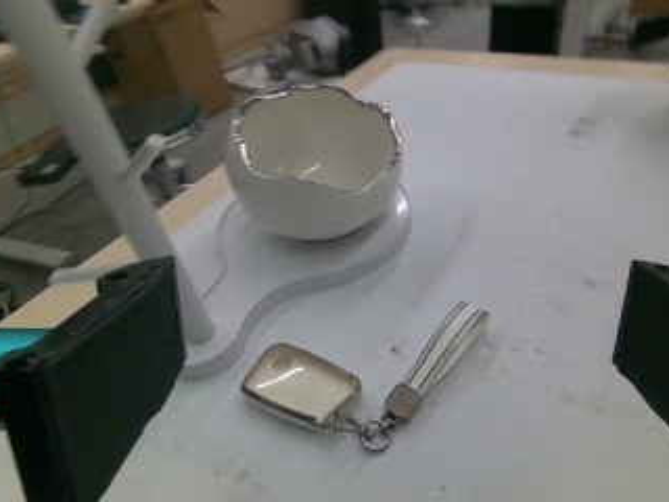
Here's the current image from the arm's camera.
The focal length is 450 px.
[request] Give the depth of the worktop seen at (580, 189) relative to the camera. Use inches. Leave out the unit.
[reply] 15.5
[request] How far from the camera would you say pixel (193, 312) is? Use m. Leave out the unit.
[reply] 0.286
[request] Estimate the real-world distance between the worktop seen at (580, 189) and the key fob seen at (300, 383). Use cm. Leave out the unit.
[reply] 30.3
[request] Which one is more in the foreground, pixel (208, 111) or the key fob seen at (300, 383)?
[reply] key fob seen at (300, 383)
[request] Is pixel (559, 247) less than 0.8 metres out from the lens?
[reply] yes
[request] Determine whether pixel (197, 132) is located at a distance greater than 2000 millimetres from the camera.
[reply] no
